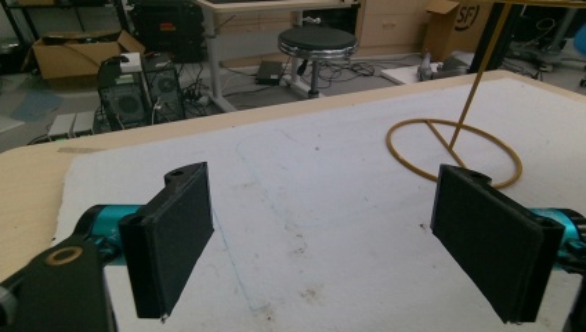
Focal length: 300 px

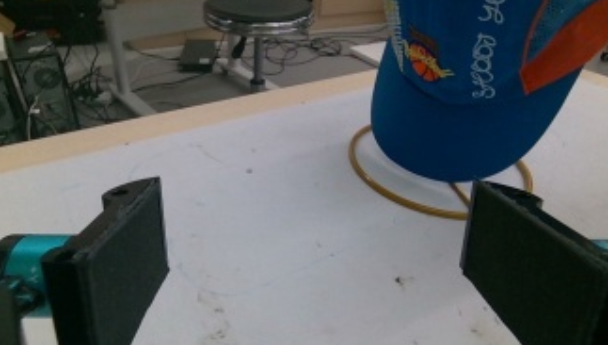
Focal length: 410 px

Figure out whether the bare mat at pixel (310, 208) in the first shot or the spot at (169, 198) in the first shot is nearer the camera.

the spot at (169, 198) in the first shot

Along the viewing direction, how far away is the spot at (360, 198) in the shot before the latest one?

30.9 cm

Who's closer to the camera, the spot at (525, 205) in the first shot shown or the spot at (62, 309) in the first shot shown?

the spot at (62, 309) in the first shot shown

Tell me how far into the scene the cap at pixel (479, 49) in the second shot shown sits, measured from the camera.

27.2 cm

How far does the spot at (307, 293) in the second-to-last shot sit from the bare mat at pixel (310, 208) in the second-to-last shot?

9.1 cm

